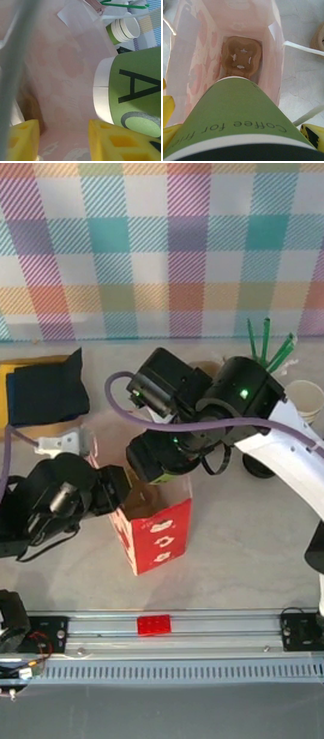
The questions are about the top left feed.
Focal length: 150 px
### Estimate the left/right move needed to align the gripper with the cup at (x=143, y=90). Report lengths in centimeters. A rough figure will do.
5 right

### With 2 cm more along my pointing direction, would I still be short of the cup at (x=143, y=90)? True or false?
false

